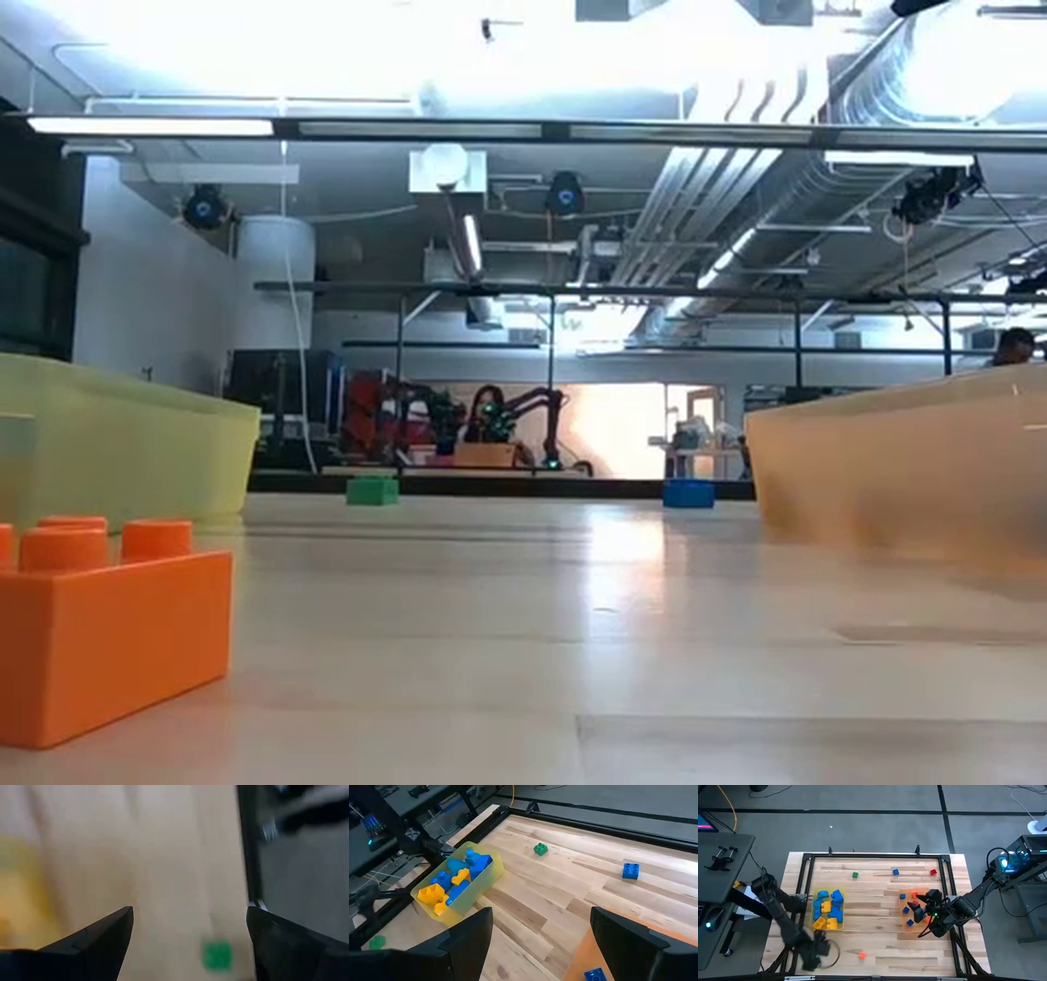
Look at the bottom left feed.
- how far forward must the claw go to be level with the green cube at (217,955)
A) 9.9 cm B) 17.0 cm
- A
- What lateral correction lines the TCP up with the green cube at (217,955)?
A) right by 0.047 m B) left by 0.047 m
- A
